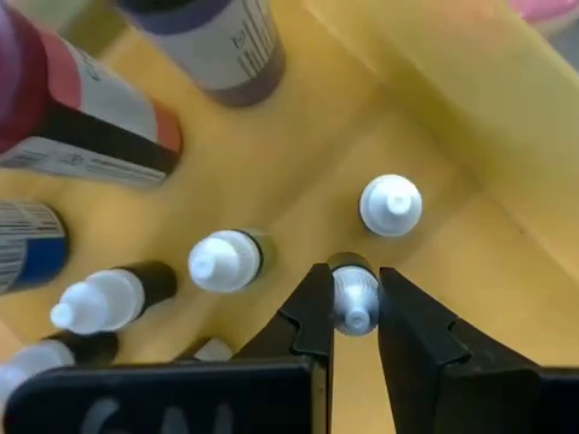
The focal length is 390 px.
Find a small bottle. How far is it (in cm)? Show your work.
Location: (111, 299)
Endpoints: (100, 272), (126, 323)
Span in the image = √((126 − 100)² + (323 − 272)²) = 57 px
Actual span ≈ 1.7 cm
Depth = focal length × actual span ÷ span in the image = 390 × 1.7 ÷ 57 = 11.6 cm
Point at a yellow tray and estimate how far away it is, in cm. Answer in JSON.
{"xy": [559, 247], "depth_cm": 13.6}
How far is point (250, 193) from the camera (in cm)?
14.5
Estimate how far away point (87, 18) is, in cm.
13.4
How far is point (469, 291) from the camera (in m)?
0.14
